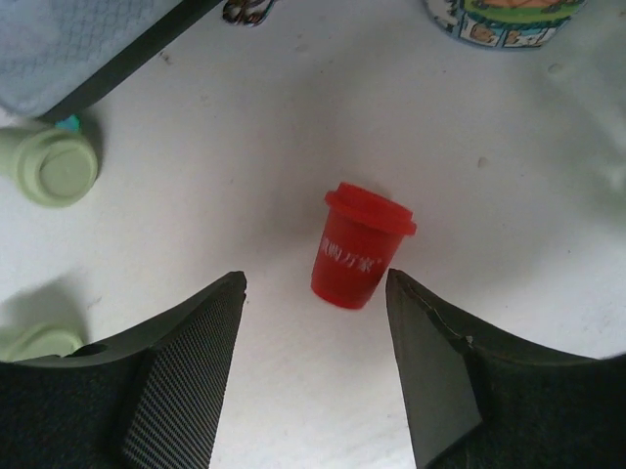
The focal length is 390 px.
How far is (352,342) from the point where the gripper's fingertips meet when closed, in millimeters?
40

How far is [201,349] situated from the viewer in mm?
101

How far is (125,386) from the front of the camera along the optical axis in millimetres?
62

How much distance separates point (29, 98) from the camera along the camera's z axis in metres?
0.14

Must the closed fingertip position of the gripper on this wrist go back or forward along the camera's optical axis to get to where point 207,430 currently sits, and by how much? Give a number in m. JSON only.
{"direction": "back", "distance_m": 0.043}

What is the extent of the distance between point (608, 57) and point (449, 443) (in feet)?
0.52

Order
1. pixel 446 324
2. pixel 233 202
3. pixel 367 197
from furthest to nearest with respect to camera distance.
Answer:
pixel 233 202
pixel 367 197
pixel 446 324

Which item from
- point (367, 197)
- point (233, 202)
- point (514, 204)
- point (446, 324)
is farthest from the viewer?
point (233, 202)

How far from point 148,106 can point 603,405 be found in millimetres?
199

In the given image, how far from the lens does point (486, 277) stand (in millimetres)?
158

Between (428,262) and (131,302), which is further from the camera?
(131,302)

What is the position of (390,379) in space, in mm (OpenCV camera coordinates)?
(32, 62, 165)

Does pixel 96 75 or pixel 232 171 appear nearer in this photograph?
pixel 96 75

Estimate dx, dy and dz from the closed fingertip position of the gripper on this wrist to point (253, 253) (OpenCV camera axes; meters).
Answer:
(-0.023, -0.010, 0.026)

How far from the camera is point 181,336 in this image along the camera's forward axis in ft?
0.28

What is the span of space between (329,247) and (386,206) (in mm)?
26

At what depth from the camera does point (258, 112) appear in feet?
0.57

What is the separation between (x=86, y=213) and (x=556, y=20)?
21.4 centimetres

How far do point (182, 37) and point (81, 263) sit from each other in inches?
4.77

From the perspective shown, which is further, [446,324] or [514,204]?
[514,204]

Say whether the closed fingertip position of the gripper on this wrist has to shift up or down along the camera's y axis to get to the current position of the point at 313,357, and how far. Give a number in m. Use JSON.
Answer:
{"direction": "down", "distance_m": 0.035}

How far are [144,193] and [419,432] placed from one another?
0.16 metres

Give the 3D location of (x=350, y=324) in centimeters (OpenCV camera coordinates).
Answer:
(1.5, 3.8, 16.8)

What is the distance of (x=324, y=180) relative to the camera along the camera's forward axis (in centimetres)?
17.0

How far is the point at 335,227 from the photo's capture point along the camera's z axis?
14.1 cm

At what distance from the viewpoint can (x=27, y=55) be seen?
140mm

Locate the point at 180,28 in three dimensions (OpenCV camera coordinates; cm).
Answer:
(-5.3, -8.2, 15.0)
